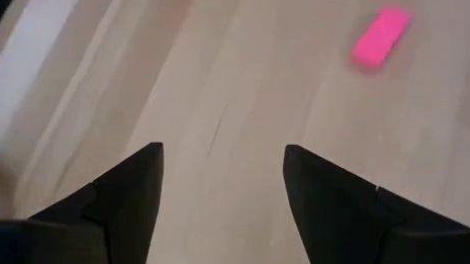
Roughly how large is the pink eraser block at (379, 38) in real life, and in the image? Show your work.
True size ≈ 5.3 cm
Endpoints: (362, 64), (399, 9)
Size in the image = √((399 − 362)² + (64 − 9)²) = 66 px
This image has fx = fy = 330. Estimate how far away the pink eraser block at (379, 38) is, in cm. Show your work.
Depth = focal length × true size ÷ size in the image = 330 × 5.3 ÷ 66 = 26.5 cm
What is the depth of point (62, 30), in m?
0.367
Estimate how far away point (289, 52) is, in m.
0.281
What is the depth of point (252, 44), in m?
0.294
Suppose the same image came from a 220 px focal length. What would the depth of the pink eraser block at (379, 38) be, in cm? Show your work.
Depth = focal length × true size ÷ size in the image = 220 × 5.3 ÷ 66 = 17.7 cm
